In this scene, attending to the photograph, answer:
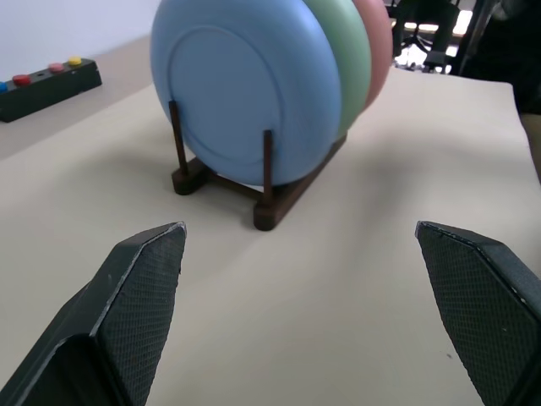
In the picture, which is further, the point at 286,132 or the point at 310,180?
the point at 310,180

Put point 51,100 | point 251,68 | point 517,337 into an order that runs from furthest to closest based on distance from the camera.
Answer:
point 51,100
point 251,68
point 517,337

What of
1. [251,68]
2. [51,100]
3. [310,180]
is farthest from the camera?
[51,100]

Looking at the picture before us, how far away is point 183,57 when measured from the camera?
263 mm

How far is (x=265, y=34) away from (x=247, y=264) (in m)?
0.17

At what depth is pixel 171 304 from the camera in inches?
3.45

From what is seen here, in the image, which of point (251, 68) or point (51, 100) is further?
point (51, 100)

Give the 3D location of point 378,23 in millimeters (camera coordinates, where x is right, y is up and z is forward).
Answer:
(91, 161, 293)

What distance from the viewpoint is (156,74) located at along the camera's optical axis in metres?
0.29

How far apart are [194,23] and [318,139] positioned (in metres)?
0.12

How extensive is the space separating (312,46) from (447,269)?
18.5 centimetres

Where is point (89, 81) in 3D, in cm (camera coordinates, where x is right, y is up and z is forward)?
(-31.5, 21.0, 55.7)

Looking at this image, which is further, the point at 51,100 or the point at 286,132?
the point at 51,100

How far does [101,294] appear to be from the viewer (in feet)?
0.20

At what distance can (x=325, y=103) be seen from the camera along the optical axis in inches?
9.53

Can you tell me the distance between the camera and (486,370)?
7.0 cm

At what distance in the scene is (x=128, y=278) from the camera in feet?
0.22

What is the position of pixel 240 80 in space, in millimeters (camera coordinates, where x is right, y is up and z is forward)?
(-26, 93, 248)

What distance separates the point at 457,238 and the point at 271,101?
0.19m

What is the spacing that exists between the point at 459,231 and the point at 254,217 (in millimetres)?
226

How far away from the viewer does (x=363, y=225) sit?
1.042ft

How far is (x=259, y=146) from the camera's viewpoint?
0.907ft

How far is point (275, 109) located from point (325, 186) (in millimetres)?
140
